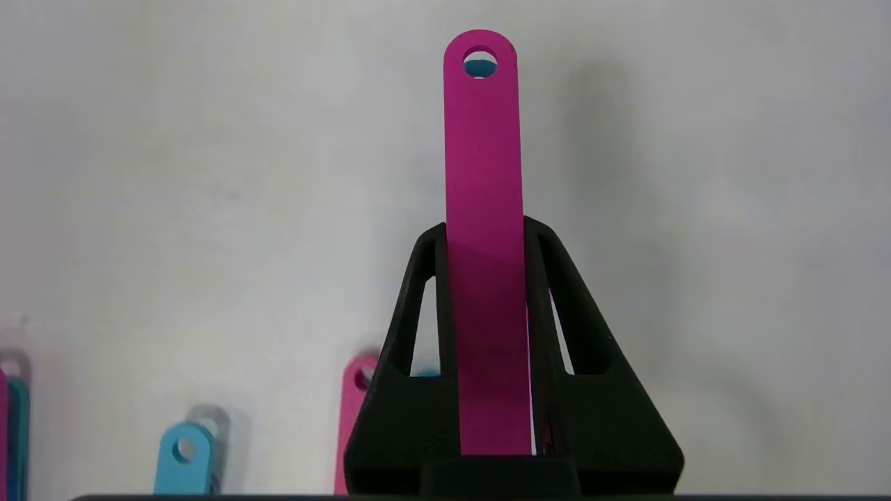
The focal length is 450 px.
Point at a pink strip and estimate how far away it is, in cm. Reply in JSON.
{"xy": [482, 173], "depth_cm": 12.1}
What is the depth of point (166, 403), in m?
0.183
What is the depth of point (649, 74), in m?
0.171
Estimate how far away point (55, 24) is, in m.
0.195
